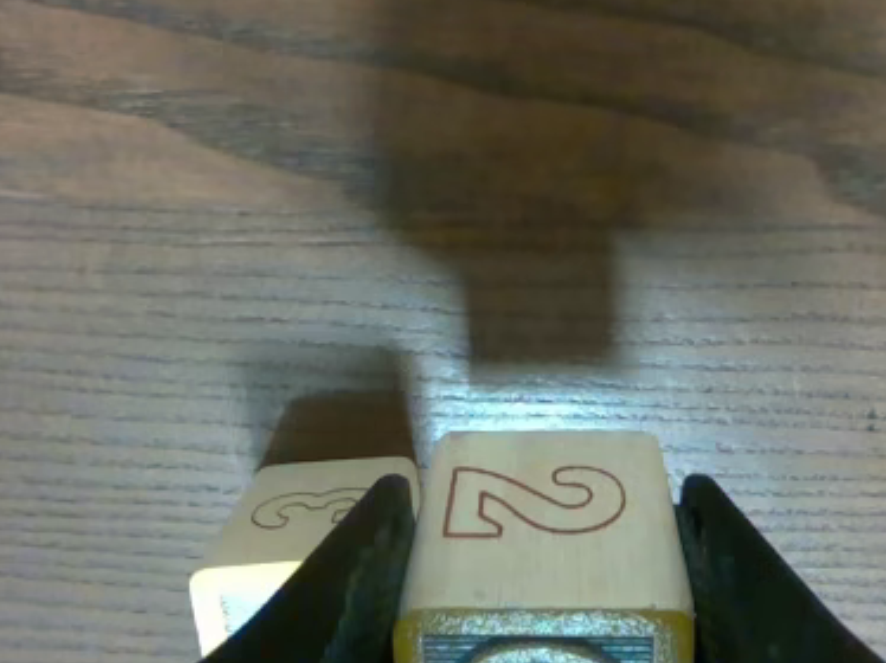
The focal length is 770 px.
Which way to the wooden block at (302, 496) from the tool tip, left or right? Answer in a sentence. For alignment with the wooden block at (302, 496), the direction of travel is left.
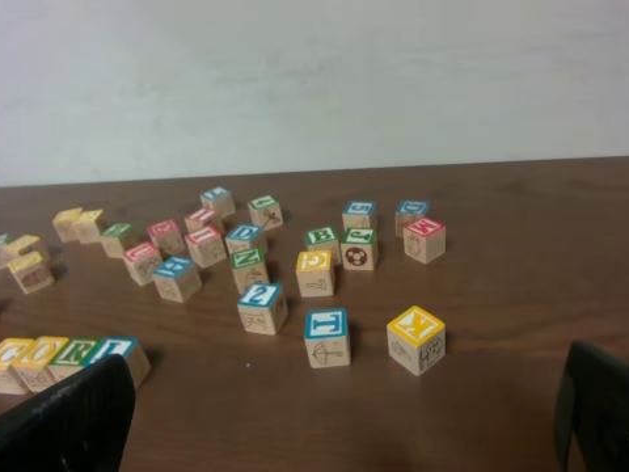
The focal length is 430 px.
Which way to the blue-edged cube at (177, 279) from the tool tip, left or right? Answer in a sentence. For alignment with the blue-edged cube at (177, 279), the direction of travel is left.
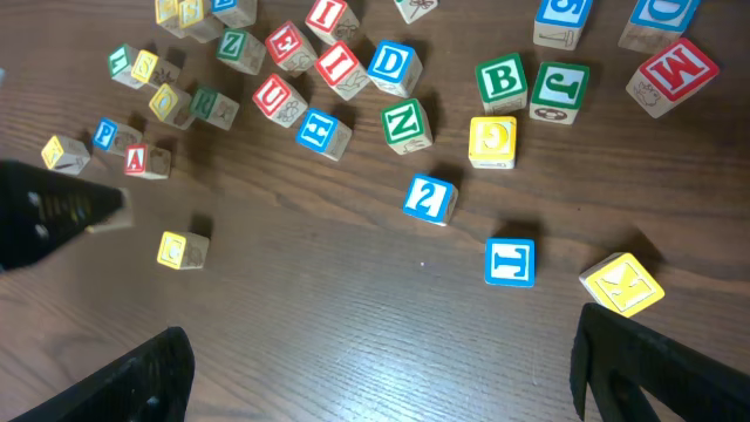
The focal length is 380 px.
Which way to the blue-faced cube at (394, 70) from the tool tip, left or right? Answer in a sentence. For alignment with the blue-faced cube at (394, 70), the direction of travel is right.
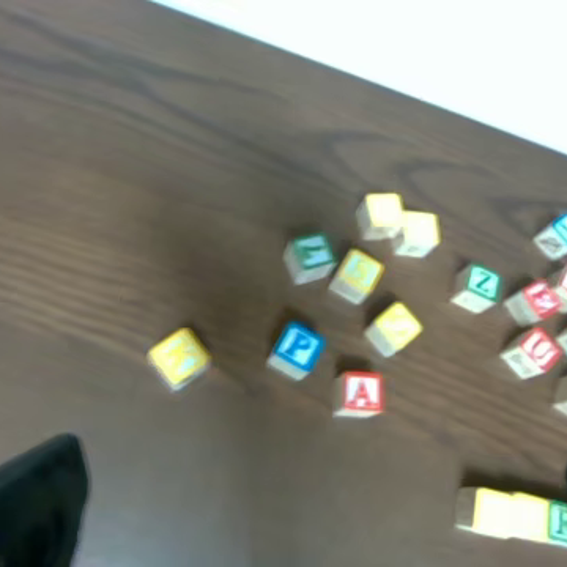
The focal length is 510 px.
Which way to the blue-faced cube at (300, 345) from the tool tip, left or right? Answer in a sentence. For alignment with the blue-faced cube at (300, 345), the direction of travel is left.
